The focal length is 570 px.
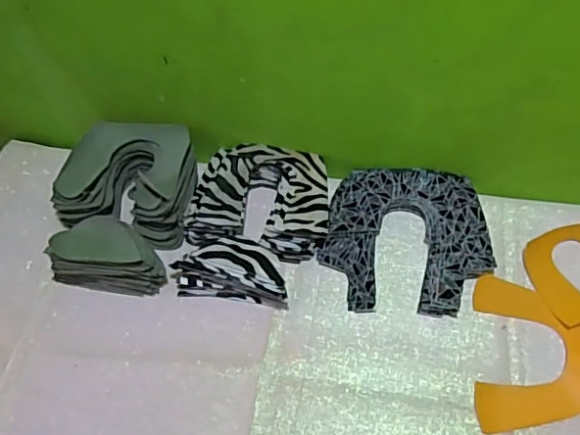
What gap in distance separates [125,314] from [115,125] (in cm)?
26.5

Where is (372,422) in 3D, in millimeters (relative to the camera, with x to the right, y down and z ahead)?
(84, 208, 572)

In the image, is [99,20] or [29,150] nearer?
[99,20]

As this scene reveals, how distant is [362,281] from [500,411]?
200 mm

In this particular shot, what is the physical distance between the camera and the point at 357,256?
67.2 centimetres

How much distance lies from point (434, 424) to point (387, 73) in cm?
37.2

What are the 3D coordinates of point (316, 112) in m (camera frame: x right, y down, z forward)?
(0.033, -0.128, 0.692)

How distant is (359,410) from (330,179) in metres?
0.28

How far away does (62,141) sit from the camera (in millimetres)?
846

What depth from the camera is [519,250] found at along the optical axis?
0.68 metres

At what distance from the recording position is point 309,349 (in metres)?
0.62

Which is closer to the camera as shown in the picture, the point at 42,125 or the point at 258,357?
the point at 258,357

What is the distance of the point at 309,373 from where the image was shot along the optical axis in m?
0.60

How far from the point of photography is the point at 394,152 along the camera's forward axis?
711 millimetres

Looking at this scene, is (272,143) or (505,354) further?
(272,143)

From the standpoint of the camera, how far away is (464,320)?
624 mm

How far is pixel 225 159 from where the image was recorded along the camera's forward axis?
739 millimetres

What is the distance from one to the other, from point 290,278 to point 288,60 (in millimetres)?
249

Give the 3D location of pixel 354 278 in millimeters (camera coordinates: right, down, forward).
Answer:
(75, 71, 660)

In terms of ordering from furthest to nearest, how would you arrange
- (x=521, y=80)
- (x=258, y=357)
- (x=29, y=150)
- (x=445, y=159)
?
(x=29, y=150)
(x=445, y=159)
(x=258, y=357)
(x=521, y=80)

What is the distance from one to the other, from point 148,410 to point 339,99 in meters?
0.40

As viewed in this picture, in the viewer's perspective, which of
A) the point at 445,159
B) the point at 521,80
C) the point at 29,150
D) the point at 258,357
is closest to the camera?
the point at 521,80

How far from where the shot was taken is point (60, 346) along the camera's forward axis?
0.65 meters
